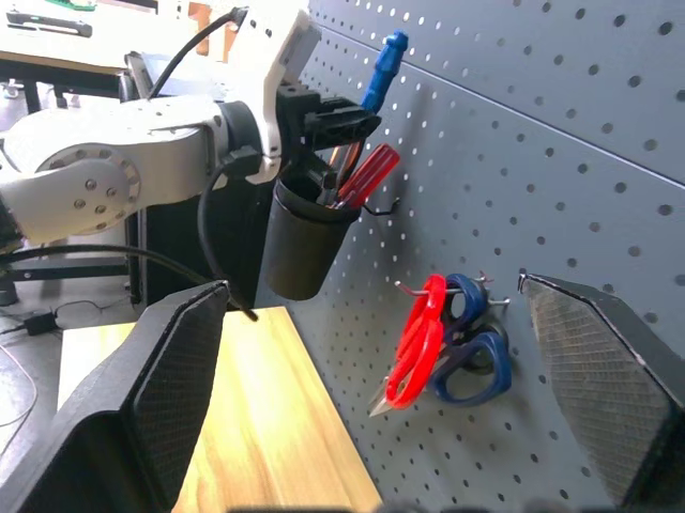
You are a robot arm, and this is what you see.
How far is the red screwdriver at (366, 175) from where the picture was taken? Roughly is fine. Spell it out.
Answer: Three hundred sixty-eight millimetres
How far is pixel (528, 104) from where the picture was taken? Roughly is fine. Spell it out.
Answer: Two hundred fifty-four millimetres
How far is the black cup at (303, 245) from where the picture was taken? Roughly is fine. Spell it out.
Answer: Three hundred seventy-seven millimetres
How far is pixel (466, 138) from where the picture was taken? Roughly is fine. Spell it out.
Answer: Two hundred ninety-nine millimetres
How far is pixel (398, 319) from where the picture was taken? Roughly is fine. Spell it out.
Answer: Three hundred eighty-nine millimetres
How far is pixel (310, 436) from where the picture was taken? Roughly is fine. Spell it out.
Answer: Four hundred eighty millimetres
How far away from the viewer does pixel (291, 403) sit? Roughly is fine. Spell it out.
Answer: Five hundred fourteen millimetres
